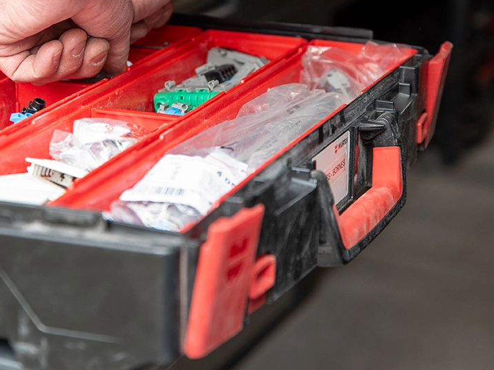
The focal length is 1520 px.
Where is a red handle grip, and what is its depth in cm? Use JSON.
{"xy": [374, 197], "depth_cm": 92.7}
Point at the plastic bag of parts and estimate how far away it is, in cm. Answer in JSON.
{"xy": [221, 158], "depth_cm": 89.4}
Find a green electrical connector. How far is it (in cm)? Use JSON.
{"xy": [183, 98], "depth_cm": 104.4}
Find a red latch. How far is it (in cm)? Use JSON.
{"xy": [226, 281], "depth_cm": 76.3}
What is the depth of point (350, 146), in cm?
94.3
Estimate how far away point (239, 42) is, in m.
1.127
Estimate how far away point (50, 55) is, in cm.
98.6
